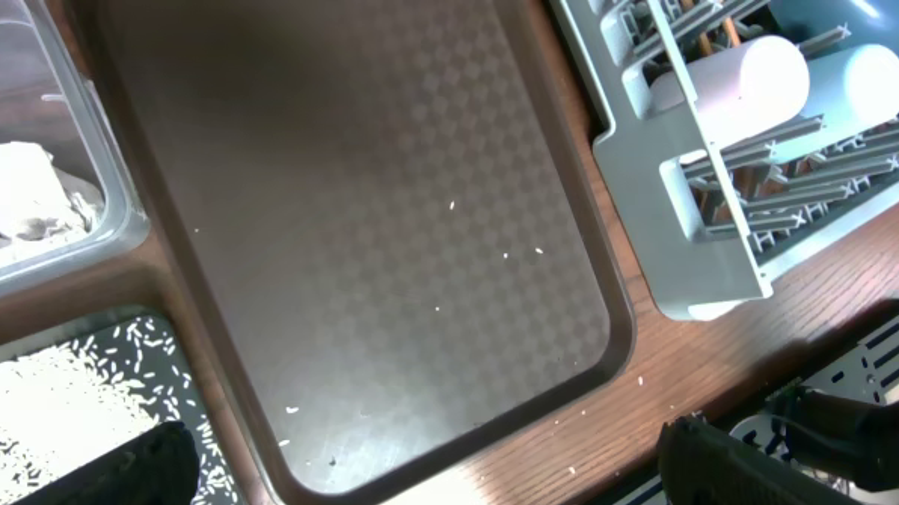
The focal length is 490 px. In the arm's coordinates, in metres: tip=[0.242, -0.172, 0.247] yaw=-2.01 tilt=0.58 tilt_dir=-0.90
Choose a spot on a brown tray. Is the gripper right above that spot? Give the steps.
Brown tray: at (341, 133)
Spot straight below the gripper: (319, 340)
Offset right in the picture ≈ 0.012 m
Offset up in the picture ≈ 0.146 m
Picture right, in the arm's axes = (cos(yaw), sin(yaw)) = (cos(-2.01), sin(-2.01)) = (-0.425, -0.905)
Picture up, in the arm's axes = (-sin(yaw), cos(yaw)) = (0.905, -0.425)
Move = offset right · picture right + offset up · picture up = 0.012 · (-0.425, -0.905) + 0.146 · (0.905, -0.425) = (0.127, -0.073) m
Target = tip + move = (0.242, -0.172) + (0.127, -0.073) = (0.369, -0.245) m
Distance to move = √(0.127² + (-0.073)²) = 0.146 m
Lined up (within 0.02 m)? 0.146 ≥ 0.02, so no
